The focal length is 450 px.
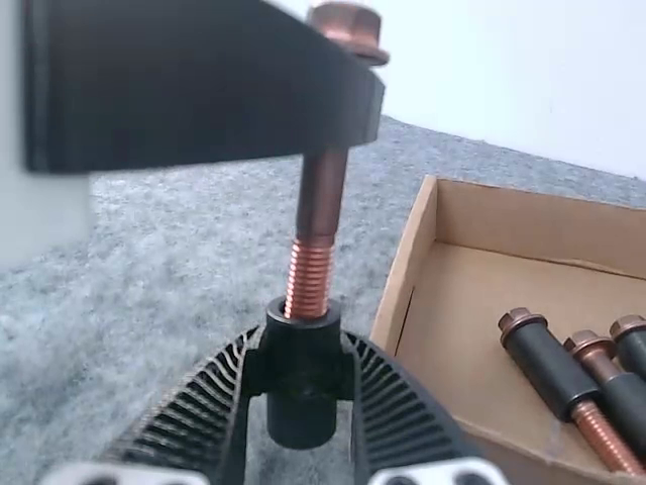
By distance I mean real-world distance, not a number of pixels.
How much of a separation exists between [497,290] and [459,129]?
25.2 centimetres

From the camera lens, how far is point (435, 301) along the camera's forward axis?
22.9cm

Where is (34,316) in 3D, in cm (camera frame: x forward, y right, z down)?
(20.8, -13.6, 3.4)

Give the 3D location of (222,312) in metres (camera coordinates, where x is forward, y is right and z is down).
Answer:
(0.213, -0.052, 0.033)

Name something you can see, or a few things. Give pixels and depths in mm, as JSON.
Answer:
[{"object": "black sleeve", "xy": [300, 388], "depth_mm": 107}]

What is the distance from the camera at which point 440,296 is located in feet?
0.765

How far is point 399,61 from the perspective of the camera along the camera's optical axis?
453 mm

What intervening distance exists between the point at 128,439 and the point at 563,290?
0.225 meters

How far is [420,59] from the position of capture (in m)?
0.440

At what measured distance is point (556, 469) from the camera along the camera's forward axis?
11.6 centimetres

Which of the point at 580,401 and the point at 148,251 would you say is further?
the point at 148,251

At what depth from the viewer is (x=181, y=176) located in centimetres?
34.3

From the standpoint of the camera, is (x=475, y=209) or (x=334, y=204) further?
(x=475, y=209)

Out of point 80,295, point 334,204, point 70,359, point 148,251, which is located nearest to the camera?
point 334,204

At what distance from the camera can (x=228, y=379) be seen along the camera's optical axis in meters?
0.098

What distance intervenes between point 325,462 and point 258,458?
0.022 metres

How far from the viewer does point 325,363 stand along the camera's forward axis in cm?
10.7
